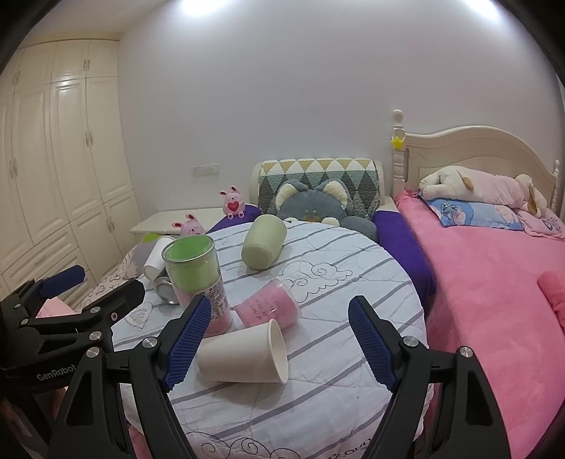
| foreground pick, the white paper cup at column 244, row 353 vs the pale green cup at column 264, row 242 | the white paper cup |
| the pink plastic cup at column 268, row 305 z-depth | 0.256 m |
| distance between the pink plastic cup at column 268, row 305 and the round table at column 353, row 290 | 0.151 m |
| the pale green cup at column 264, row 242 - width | 0.074 m |
